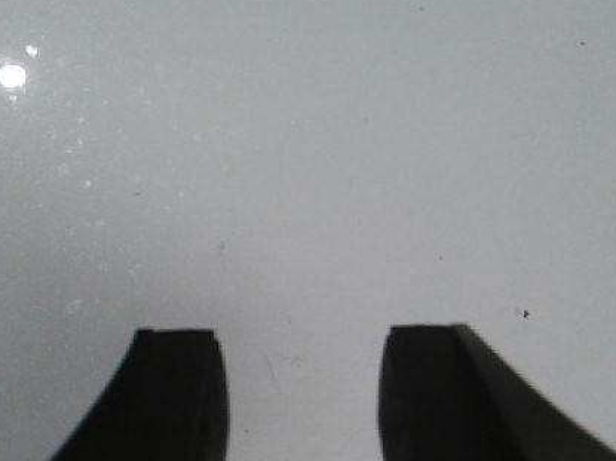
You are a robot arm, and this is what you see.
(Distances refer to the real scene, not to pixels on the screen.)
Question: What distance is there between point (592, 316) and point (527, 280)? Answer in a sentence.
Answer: The estimated distance from point (527, 280) to point (592, 316) is 0.036 m.

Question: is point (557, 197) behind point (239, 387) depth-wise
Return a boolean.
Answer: true

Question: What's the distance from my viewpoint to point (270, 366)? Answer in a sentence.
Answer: Point (270, 366) appears at a camera distance of 0.328 m.

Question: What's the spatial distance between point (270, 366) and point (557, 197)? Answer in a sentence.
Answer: Point (557, 197) lies at a distance from point (270, 366) of about 0.177 m.

